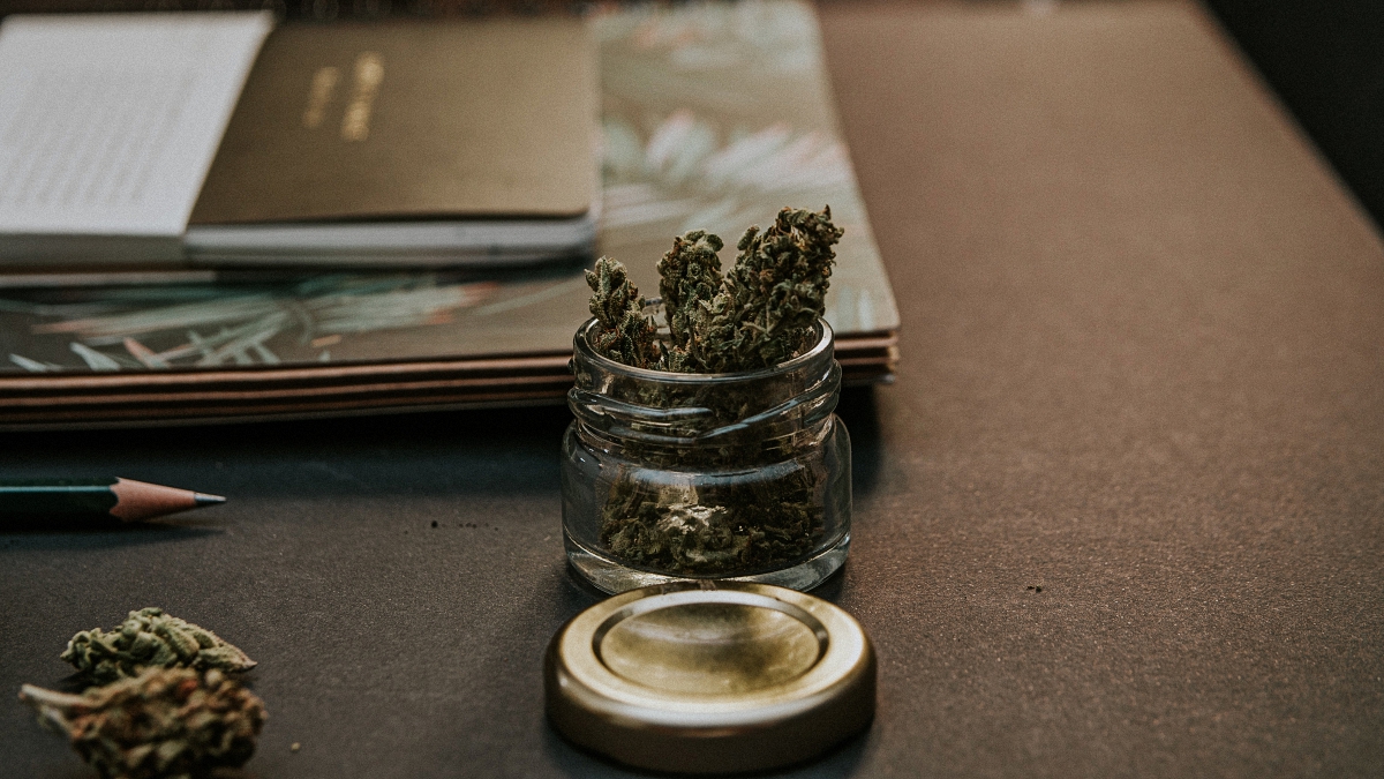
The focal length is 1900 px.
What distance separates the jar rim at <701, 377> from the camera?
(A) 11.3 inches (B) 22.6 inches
(A) 11.3 inches
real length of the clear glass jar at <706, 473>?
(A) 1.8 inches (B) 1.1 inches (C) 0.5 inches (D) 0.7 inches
(A) 1.8 inches
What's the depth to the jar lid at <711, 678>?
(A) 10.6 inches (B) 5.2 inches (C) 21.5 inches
(A) 10.6 inches
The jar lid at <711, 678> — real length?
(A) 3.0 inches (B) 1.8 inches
(B) 1.8 inches
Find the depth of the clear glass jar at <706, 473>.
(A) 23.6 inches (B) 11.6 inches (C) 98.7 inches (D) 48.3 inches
(B) 11.6 inches
